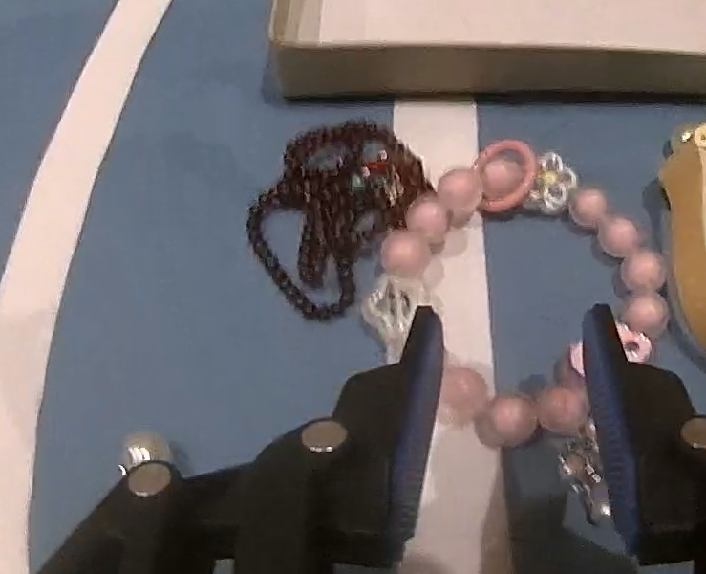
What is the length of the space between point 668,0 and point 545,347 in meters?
0.182

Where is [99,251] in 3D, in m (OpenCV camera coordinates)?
(-0.083, -0.008, 0.179)

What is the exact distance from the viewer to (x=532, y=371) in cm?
15.3

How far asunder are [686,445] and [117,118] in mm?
206

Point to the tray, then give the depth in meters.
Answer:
[593, 79], 0.180 meters

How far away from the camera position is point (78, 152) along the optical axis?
0.646 ft

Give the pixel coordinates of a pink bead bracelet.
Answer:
[517, 405]

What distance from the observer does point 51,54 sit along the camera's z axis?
22.4 cm

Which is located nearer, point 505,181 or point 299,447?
point 299,447

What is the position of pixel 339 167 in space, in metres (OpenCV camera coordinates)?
(-0.005, -0.036, 0.180)

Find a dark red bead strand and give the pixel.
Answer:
(316,218)

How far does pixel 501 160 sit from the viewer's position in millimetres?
176

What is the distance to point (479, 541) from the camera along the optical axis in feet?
0.444

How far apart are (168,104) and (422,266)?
11.3 centimetres

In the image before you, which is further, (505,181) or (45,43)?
(45,43)

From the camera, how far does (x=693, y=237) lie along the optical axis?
0.141 meters

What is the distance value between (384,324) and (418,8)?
0.135 metres

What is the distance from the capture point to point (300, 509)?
0.237 ft

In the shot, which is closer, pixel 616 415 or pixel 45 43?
pixel 616 415

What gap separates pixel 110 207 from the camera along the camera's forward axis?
0.608 feet
